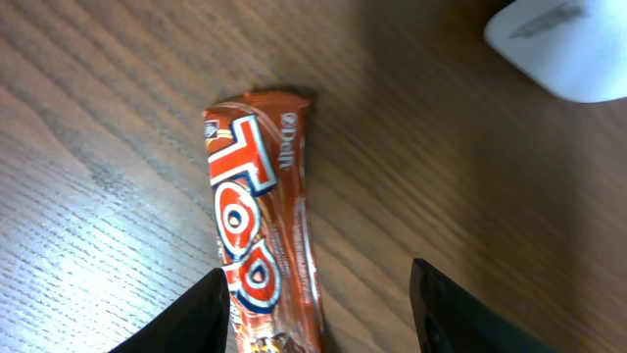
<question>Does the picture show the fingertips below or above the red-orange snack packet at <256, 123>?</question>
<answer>below</answer>
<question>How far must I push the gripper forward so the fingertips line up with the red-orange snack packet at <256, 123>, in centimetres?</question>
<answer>6.0 centimetres</answer>
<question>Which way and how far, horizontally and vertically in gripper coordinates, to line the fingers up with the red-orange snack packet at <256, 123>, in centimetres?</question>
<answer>left 2.3 centimetres, up 3.5 centimetres</answer>
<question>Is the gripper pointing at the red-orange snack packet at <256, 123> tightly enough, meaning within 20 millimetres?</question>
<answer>no</answer>
